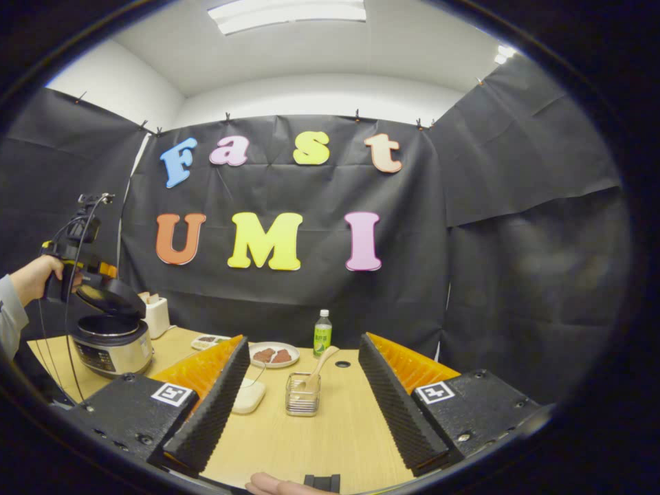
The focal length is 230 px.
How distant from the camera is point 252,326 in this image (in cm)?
96.3

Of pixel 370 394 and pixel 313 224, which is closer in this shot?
pixel 370 394

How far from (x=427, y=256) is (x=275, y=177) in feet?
3.009

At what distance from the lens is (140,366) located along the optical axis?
32.4 cm

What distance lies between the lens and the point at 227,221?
1044 millimetres

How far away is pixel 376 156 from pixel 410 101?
0.915 metres

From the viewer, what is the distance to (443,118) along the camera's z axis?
995 millimetres

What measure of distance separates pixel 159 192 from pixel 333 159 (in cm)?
105.6

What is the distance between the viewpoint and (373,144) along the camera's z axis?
114.8cm

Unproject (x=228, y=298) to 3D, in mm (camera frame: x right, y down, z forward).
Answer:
(-492, 287, 974)

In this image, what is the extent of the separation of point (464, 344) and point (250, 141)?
5.389 feet

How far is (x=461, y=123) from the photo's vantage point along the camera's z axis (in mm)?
849

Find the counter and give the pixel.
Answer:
(300, 440)

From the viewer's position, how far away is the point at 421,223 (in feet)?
3.566

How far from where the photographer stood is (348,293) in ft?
3.383

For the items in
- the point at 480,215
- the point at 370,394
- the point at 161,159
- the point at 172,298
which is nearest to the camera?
the point at 370,394

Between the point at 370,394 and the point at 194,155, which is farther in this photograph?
the point at 194,155

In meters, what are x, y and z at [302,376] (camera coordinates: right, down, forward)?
(-0.058, 0.360, 0.455)
